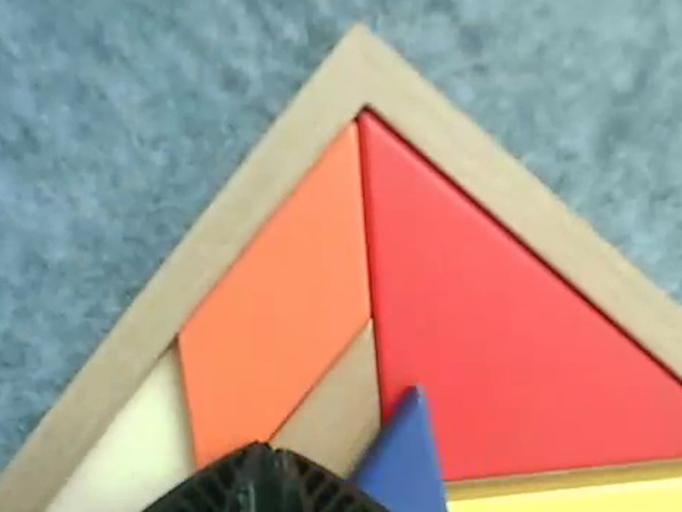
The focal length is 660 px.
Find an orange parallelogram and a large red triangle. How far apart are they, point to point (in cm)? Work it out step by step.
Orange parallelogram: at (277, 317), depth ≈ 11.9 cm
Large red triangle: at (504, 340), depth ≈ 12.0 cm
Gap across the image ≈ 4.1 cm
Depth gap = 12.0 - 11.9 = 0.1 cm
Total distance = √(gap across the image² + depth gap²) = √(4.1² + 0.1²) = 4.1 cm
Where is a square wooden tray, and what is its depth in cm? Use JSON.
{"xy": [168, 300], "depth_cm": 11.9}
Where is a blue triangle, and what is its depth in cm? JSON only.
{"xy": [412, 462], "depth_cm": 11.6}
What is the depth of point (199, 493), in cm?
10.6
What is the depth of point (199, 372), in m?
0.12
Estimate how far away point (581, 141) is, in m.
0.12
